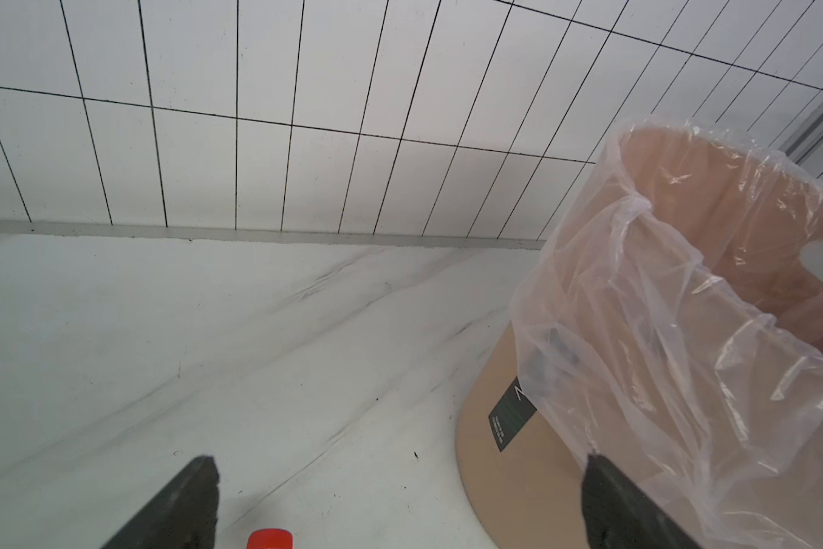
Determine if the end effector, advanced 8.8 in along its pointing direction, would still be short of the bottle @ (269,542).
No.
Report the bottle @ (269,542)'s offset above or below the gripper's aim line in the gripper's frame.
7.6 in down.
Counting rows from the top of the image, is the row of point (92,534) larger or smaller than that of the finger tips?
Larger.
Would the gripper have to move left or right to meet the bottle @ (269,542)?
Left.
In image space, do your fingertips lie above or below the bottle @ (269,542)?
Above.
